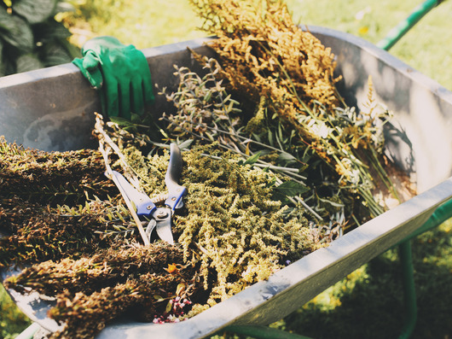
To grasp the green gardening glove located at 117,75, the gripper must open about 10.4 centimeters.
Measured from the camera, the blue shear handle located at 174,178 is 89.3 centimeters away.
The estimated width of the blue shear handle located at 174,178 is 2.3 centimeters.
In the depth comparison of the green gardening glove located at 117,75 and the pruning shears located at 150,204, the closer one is the pruning shears.
